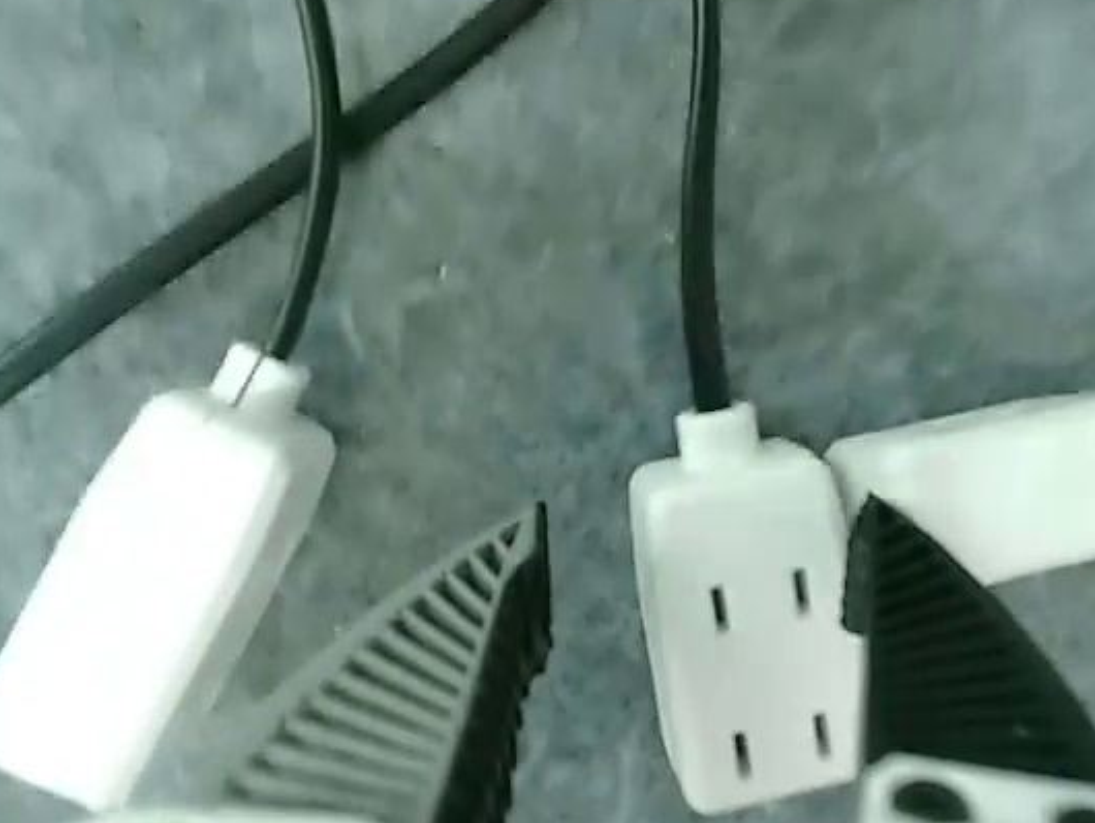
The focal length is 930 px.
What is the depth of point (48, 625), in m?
0.105
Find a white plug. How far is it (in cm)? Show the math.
Position in the image: (186, 526)
Endpoints: (69, 525), (254, 623)
Size in pixels = sqrt((254 - 69)^2 + (623 - 525)^2) = 209 px
True size: about 2.6 cm
Depth = focal length * true size / size in pixels = 930 * 2.6 / 209 = 11.6 cm
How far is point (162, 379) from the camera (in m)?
0.133
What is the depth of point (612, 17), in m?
0.137
